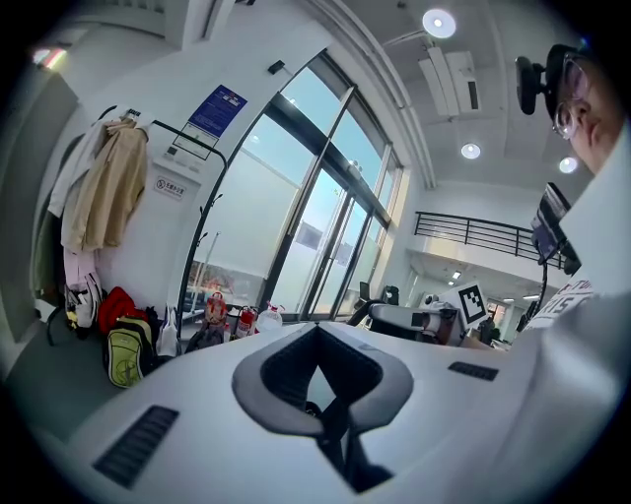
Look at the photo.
Find the distance between point column 404, row 130 and the camera. (in cm) No need to be exact. Just the number. 280
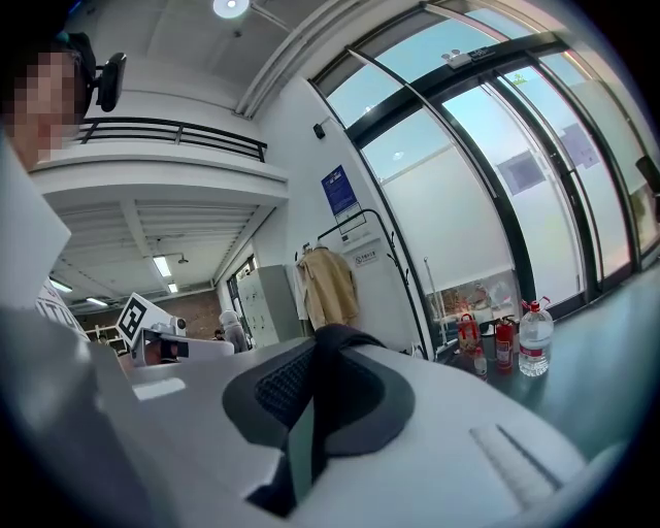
Find the distance between point column 395, row 269 and the camera. (in cm) No need to be exact. Just the number. 132
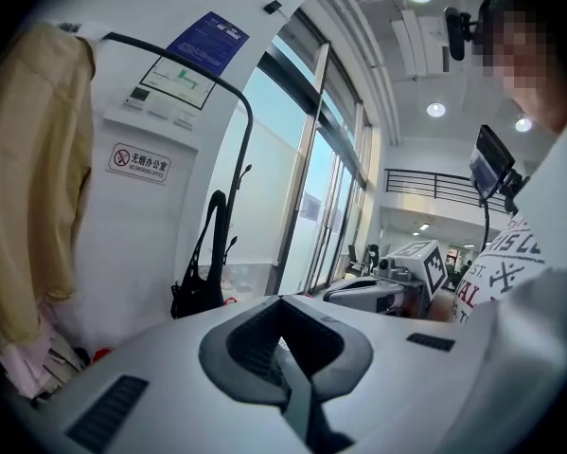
Find the distance between point column 374, row 131 and the camera. (in cm) No need to be exact. Just the number. 337
